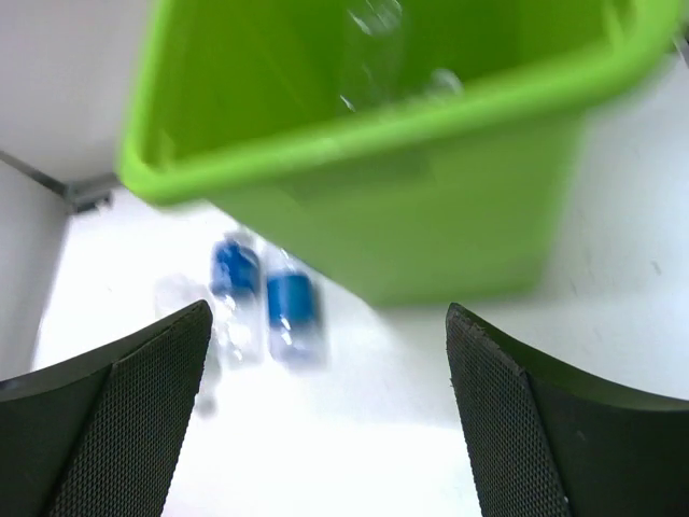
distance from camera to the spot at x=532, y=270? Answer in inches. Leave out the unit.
17.1
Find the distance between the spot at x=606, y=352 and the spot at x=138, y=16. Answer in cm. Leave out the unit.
72.0
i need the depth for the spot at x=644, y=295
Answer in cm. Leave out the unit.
45.7
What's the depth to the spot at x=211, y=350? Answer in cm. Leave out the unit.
64.2
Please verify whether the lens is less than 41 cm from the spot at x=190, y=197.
yes
